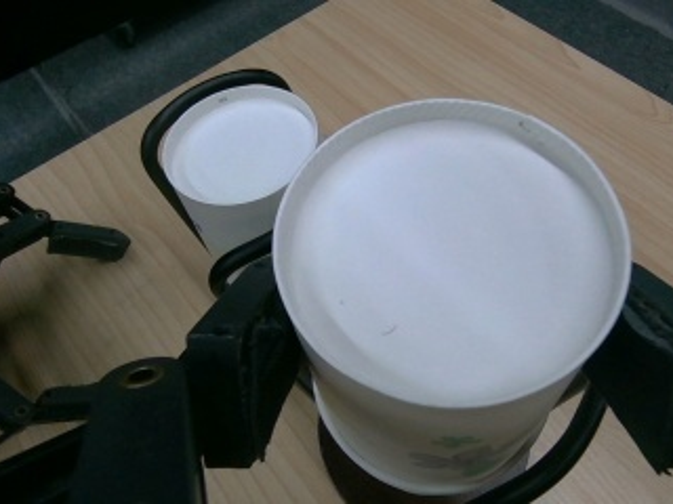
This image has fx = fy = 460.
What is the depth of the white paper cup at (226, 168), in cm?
15.2
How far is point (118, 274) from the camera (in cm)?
29.2
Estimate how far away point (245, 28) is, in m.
1.346
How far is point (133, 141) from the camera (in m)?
0.345
